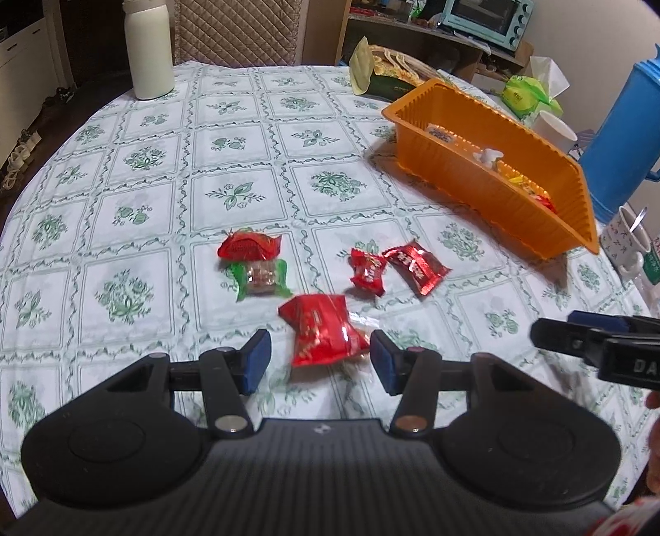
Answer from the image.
Which sits closer to the camera, the white bottle near (148, 49) or the spot at pixel (337, 251), in this frame?
=> The spot at pixel (337, 251) is closer to the camera.
What's nearer the camera in this picture, the green-wrapped snack near (260, 278) or the large red packet near (325, 330)?
=> The large red packet is closer.
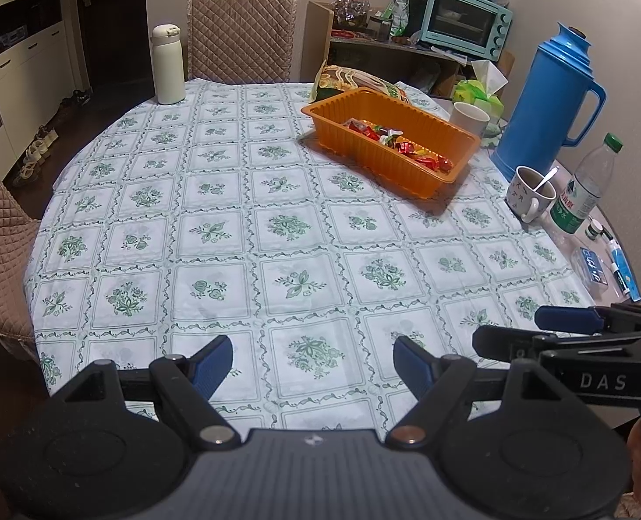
Which sits closer to the camera, the orange plastic tray near (344, 105) or the spot at pixel (124, 354), in this frame?
=> The spot at pixel (124, 354) is closer to the camera.
What's nearer the camera in this picture, the spoon near (548, 177) or the white cup near (469, 118)?
=> The spoon is closer.
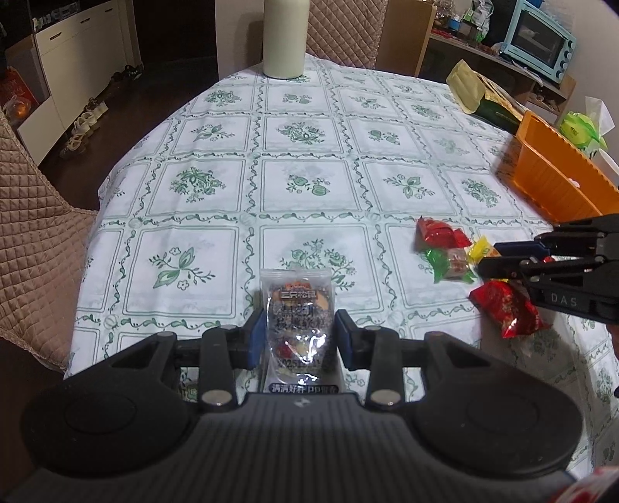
Which sits closer to the camera, the floral tablecloth near (302, 182) or the spot at pixel (404, 269), in this frame?
=> The spot at pixel (404, 269) is closer to the camera.
What's nearer the camera in this picture, the spot at pixel (430, 164) or the spot at pixel (371, 78)?
=> The spot at pixel (430, 164) is closer.
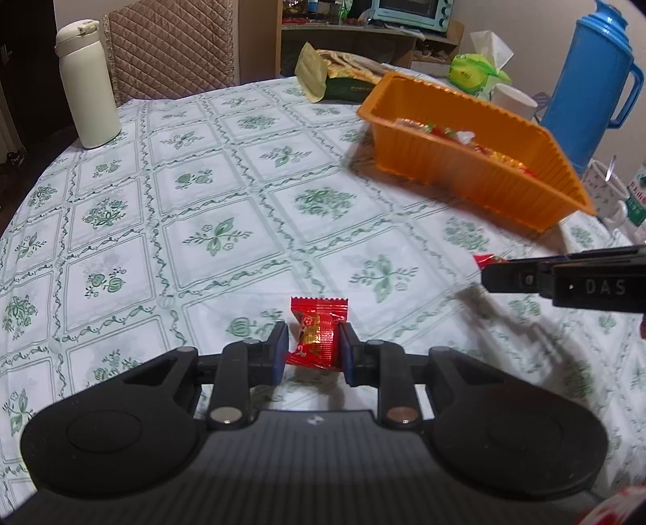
Which sits closer to the camera, the orange tray near (477, 182) or the green tissue pack near (477, 73), in this frame?
=> The orange tray is closer to the camera.
What's nearer the camera in this picture, the floral tablecloth near (202, 202) or the red-wrapped candy near (317, 333)?
=> The red-wrapped candy is closer.
